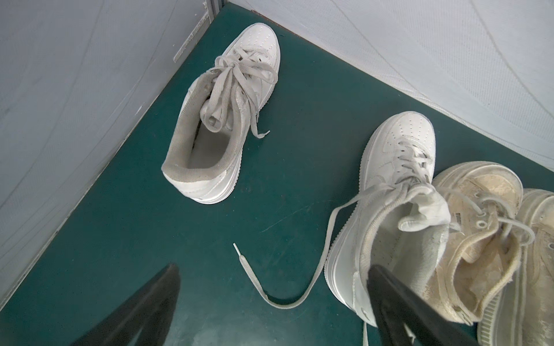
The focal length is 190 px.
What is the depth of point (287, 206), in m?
0.289
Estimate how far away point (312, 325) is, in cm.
25.5
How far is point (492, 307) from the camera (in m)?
0.251
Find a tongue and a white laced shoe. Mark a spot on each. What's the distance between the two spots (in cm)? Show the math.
Tongue: pixel (430, 213), depth ~ 18.1 cm
White laced shoe: pixel (410, 236), depth ~ 21.7 cm
Gap in the image plane ~ 3.3 cm
Depth gap = 21.7 - 18.1 = 3.6 cm
Distance = sqrt(gap in the image plane**2 + depth gap**2) = sqrt(3.3**2 + 3.6**2) = 4.9 cm
